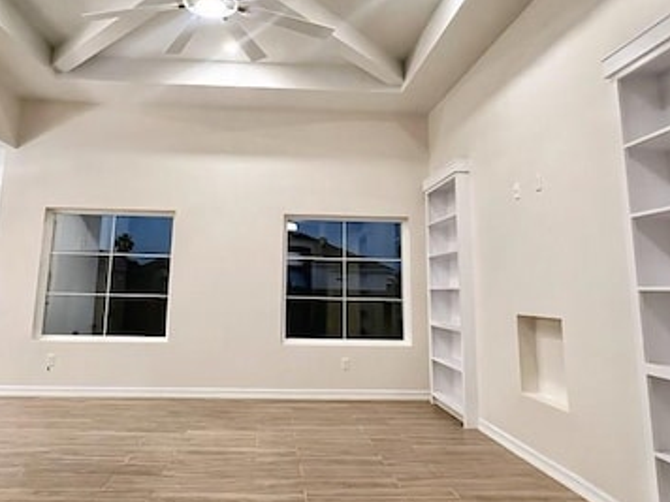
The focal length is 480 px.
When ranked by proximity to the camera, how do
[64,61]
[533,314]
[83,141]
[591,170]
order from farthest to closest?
[83,141] > [64,61] > [533,314] > [591,170]

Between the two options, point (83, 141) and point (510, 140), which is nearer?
point (510, 140)

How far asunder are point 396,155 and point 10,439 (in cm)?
432

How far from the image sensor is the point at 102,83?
14.6 ft

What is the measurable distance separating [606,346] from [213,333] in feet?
11.6

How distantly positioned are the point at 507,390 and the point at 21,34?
472 centimetres

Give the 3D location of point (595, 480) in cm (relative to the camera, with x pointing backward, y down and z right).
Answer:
(-275, 116, 132)

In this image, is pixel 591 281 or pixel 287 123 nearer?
pixel 591 281

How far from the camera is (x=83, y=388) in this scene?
4.73 m

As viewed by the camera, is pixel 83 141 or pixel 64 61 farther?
pixel 83 141

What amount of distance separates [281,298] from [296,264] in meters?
0.43

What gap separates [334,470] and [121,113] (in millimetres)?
4117

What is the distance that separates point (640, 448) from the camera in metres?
2.44

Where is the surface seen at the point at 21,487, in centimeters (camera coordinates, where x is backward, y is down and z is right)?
(-257, 124, -168)

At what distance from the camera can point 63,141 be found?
4877 millimetres

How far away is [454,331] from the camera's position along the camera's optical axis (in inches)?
188

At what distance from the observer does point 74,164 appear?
4.90 meters

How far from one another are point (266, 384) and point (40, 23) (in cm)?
394

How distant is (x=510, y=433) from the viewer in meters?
3.71

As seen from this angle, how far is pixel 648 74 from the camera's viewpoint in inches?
87.2

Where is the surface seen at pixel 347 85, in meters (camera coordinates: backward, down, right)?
(-4.75, -1.69, 0.10)

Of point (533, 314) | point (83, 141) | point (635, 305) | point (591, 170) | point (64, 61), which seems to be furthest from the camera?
point (83, 141)

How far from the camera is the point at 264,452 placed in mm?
3348
